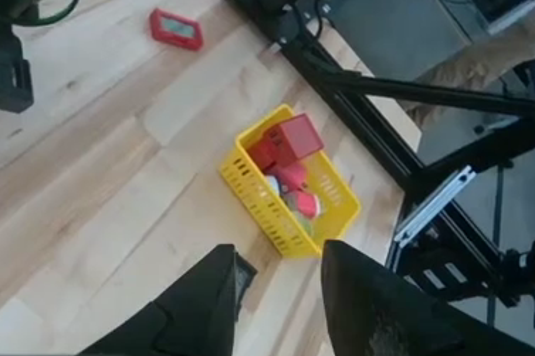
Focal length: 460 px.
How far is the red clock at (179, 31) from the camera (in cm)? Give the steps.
True size ≈ 6.7 cm
Edge pixels: (151, 22), (202, 39)
Size in pixels = √((202 − 151)² + (39 − 22)²) = 54 px
Depth = focal length × true size ÷ size in pixels = 460 × 6.7 ÷ 54 = 57.1 cm
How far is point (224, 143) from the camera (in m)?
0.532
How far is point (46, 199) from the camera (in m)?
0.376
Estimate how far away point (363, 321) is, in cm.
7.9
